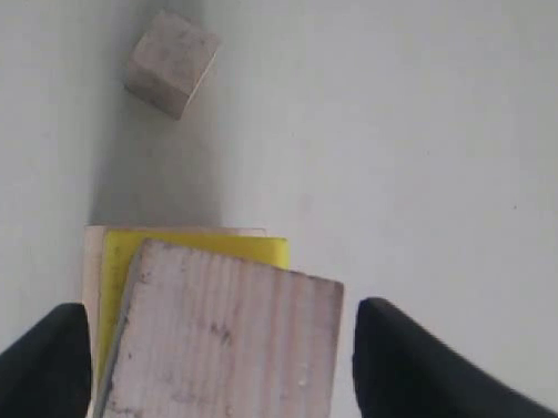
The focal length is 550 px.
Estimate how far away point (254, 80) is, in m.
0.36
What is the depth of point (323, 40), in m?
0.38
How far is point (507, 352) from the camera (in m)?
0.36
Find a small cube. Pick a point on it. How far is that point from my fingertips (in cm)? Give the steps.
Where the fingertips would meet: pixel (223, 344), depth ≈ 12.0 cm
Small cube: pixel (174, 54), depth ≈ 30.4 cm
Forward = object depth - fingertip depth = 30.4 - 12.0 = 18.4 cm
Right of the fingertips ≈ -2.4 cm
Down from the fingertips ≈ -10.9 cm
Total distance = √(forward² + right² + down²) = √(18.4² + (-2.4)² + (-10.9)²) = 21.5 cm
